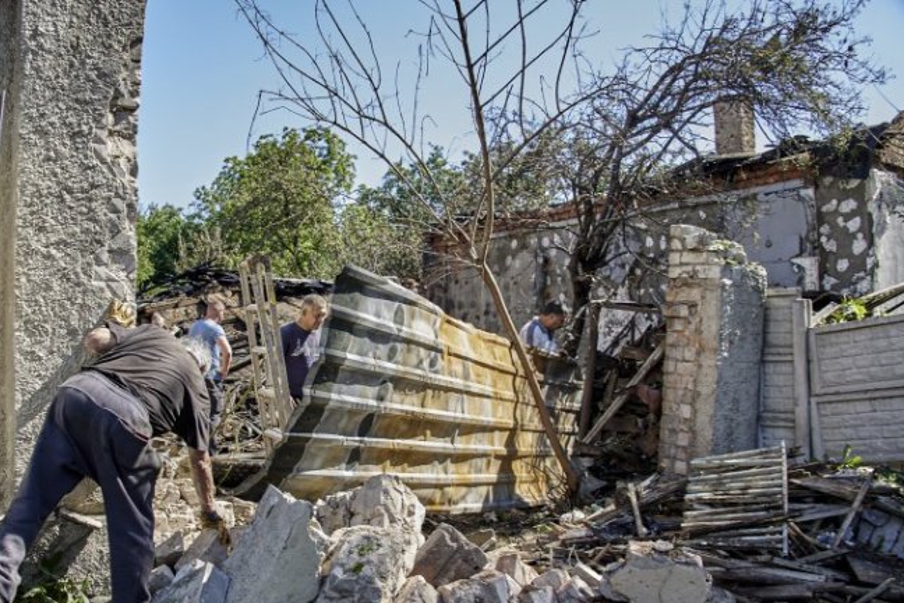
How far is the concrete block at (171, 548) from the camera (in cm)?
469.9
